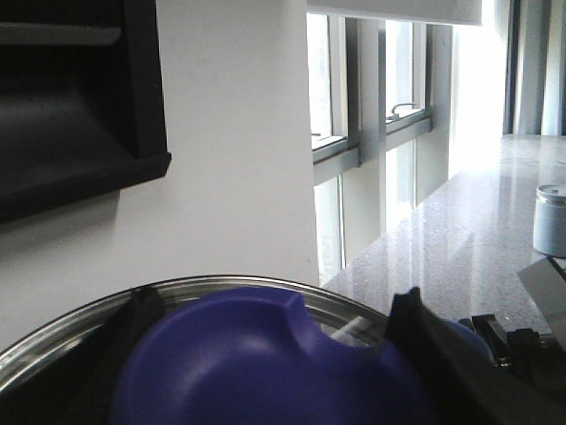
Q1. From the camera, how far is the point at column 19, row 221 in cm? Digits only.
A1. 39.4

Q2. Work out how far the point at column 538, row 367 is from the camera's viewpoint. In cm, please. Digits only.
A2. 31.2

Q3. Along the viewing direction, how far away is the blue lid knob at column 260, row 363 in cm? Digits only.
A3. 10.7

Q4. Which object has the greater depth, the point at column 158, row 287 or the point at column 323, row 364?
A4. point at column 158, row 287

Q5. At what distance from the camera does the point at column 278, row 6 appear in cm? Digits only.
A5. 65.3

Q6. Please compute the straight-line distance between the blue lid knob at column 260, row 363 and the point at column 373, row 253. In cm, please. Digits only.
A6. 92.5

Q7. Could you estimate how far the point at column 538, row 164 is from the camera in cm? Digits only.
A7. 173.5

